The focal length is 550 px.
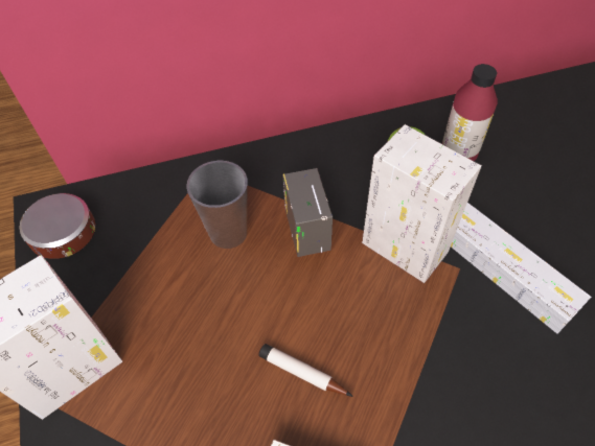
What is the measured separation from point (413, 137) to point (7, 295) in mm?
427

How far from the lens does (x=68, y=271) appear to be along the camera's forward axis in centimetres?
71.3

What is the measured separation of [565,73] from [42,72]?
0.876m

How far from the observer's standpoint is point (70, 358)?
0.569m

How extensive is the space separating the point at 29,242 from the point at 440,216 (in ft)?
1.637

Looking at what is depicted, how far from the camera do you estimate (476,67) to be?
2.285ft

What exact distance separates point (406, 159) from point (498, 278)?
0.216m

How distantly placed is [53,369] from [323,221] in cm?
32.6

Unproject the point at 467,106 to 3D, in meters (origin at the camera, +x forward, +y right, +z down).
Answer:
(0.714, 0.224, -0.154)

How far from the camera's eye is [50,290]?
51.4 cm

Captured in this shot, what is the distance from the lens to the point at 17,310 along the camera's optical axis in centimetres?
50.3

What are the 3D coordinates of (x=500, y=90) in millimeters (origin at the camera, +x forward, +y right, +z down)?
(886, 332, -217)

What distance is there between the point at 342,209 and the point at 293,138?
0.150 m

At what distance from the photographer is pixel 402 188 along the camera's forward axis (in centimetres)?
58.7

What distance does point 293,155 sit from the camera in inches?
32.12

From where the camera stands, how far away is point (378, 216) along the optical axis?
0.656 m

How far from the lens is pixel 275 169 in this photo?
2.626ft

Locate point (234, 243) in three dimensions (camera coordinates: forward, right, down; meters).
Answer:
(0.718, -0.080, 0.027)
